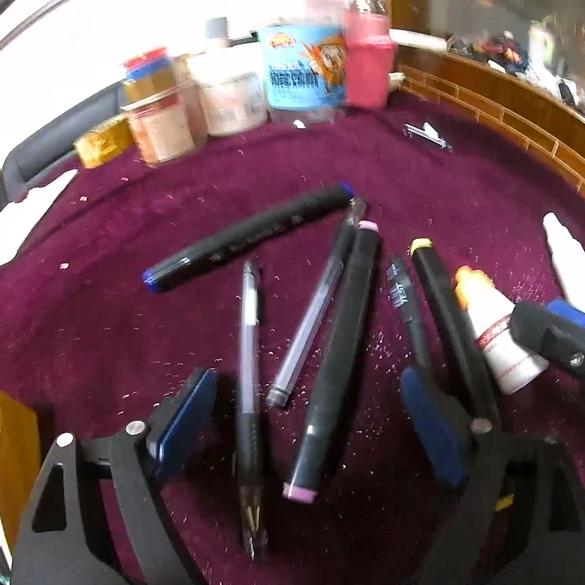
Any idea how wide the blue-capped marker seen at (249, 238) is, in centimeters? 2.1 cm.
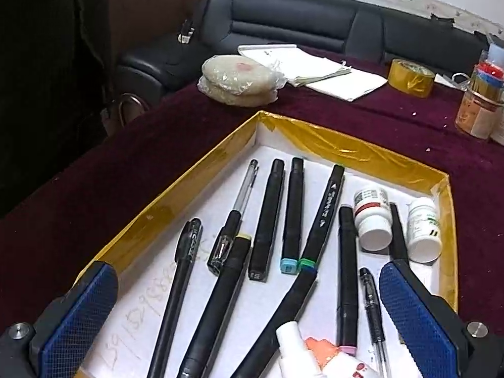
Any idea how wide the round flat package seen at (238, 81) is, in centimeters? 12.1 cm.
